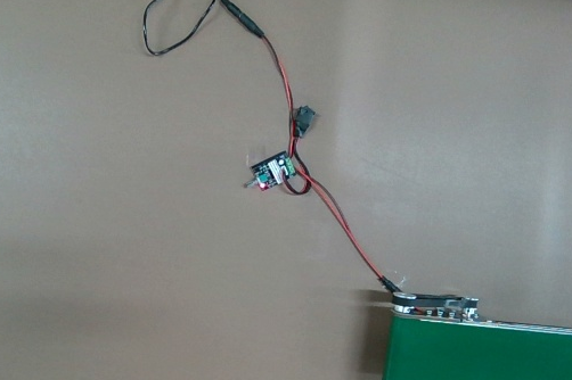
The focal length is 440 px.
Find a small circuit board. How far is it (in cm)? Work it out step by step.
Location: (276, 168)
Edges: (246, 184), (291, 163)
Apparent size = sqrt((291 - 246)^2 + (184 - 163)^2) = 50 px
True size ≈ 6.4 cm
Distance from the camera = focal length * true size / apparent size = 440 * 6.4 / 50 = 56.3 cm
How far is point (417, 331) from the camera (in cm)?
53.8
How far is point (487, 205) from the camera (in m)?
0.59
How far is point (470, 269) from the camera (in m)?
0.60
